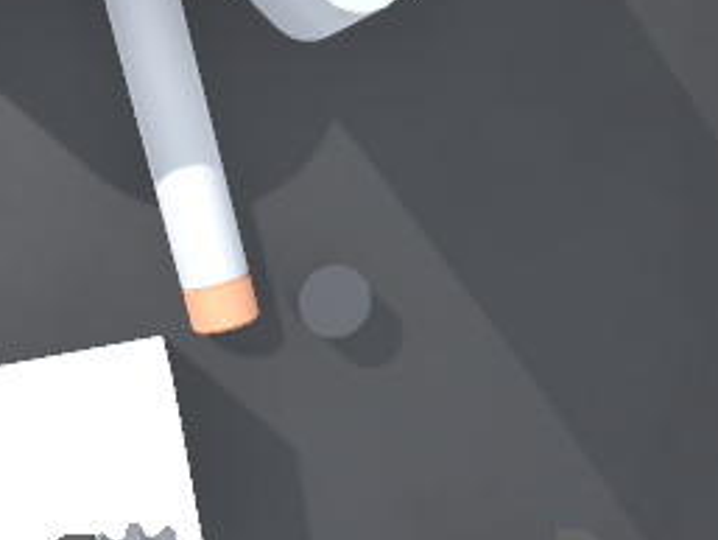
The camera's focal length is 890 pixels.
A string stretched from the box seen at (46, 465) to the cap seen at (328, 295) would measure 8.3 cm.
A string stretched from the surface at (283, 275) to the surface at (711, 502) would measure 17.2 cm.
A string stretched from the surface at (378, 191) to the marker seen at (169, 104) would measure 6.7 cm.
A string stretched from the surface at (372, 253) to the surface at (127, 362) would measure 7.9 cm.
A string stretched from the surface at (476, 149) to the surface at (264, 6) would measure 7.5 cm.
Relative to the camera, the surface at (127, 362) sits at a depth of 22.5 cm.
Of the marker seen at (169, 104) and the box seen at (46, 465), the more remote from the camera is the marker.
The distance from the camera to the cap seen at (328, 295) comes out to 23.9 cm.
